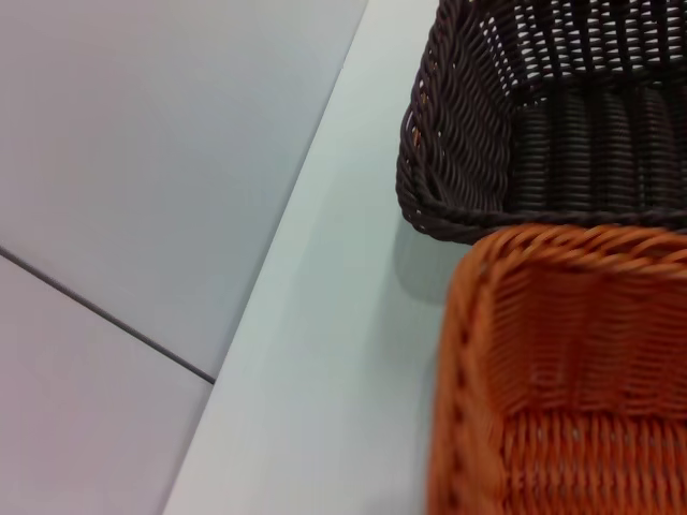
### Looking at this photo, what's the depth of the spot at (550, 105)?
49.9 centimeters.

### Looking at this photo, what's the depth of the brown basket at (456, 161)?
41.9 centimeters.

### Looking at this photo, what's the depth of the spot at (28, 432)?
33.6 centimeters.

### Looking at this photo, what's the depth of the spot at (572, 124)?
48.3 centimeters.

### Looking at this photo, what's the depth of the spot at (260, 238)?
51.2 centimeters.

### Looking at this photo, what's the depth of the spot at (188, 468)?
44.6 centimeters.

